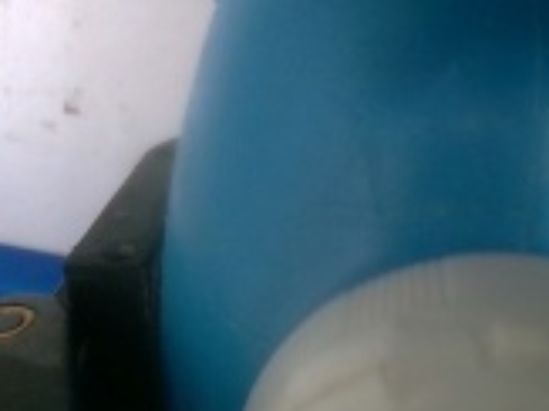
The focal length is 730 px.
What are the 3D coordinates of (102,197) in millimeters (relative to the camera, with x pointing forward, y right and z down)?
(365, -82, -5)

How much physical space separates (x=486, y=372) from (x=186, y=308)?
3.5 cm

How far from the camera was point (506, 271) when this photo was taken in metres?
0.060

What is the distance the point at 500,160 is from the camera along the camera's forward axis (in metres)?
0.063

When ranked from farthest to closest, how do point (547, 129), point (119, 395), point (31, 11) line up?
point (31, 11), point (119, 395), point (547, 129)

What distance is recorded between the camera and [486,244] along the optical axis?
0.207 feet

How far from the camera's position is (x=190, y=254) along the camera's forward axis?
77mm

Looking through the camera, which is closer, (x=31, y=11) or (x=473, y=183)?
(x=473, y=183)

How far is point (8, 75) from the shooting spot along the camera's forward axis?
13.66 inches

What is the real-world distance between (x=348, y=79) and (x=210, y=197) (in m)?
0.019

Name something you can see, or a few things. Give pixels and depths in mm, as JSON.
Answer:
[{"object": "white cap", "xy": [510, 402], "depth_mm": 49}]

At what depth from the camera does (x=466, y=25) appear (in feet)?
0.207

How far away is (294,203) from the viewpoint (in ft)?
0.225

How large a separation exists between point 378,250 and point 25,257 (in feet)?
1.089

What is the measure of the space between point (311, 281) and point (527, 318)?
20mm

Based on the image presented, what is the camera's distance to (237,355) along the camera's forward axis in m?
0.073

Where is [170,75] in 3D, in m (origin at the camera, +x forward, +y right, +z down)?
(0.339, -0.047, -0.060)

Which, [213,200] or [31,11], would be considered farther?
[31,11]
